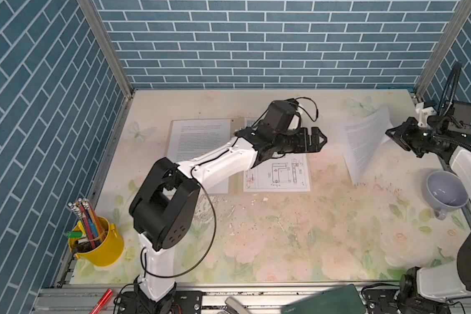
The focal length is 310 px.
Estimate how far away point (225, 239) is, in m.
0.86
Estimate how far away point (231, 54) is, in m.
1.15
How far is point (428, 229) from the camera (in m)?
0.89
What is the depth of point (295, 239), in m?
0.86
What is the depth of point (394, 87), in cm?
128.5
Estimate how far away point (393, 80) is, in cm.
126.3
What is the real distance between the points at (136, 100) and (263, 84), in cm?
51.4
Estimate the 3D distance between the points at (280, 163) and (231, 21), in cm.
50.4
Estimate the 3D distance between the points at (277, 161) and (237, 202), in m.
0.19
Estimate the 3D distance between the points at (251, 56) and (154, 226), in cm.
78.6
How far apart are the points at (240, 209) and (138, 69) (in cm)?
69.5
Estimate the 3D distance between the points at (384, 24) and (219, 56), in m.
0.60
